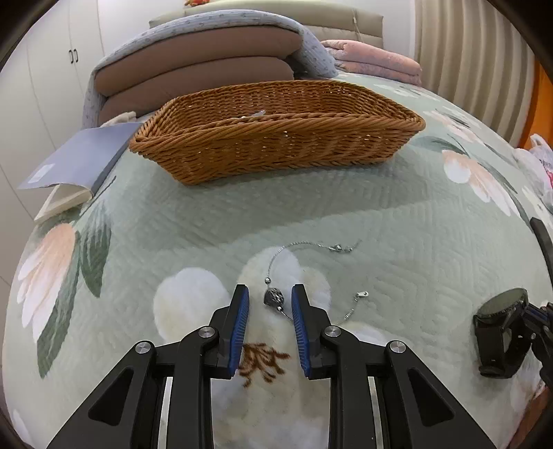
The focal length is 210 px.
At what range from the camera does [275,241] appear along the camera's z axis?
0.486 feet

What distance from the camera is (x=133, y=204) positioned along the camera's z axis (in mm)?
187

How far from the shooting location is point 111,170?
252 millimetres

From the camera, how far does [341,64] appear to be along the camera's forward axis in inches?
35.74

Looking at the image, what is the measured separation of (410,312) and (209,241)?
14.6 cm

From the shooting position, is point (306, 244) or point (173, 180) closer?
point (306, 244)

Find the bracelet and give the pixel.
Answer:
[277,297]

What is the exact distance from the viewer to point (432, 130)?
307 millimetres

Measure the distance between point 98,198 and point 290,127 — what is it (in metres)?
0.248

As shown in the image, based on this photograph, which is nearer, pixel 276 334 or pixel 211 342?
pixel 211 342

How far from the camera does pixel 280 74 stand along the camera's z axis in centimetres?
48.9

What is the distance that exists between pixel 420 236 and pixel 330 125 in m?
0.113

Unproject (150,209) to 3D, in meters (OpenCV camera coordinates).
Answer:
(-0.116, -0.026, 0.179)

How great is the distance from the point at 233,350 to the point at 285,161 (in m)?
0.162

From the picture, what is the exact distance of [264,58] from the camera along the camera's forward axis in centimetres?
46.3

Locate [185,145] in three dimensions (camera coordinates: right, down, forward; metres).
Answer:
(-0.062, -0.065, 0.134)

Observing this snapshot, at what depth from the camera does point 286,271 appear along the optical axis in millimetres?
133

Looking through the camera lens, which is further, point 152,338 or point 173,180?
point 173,180
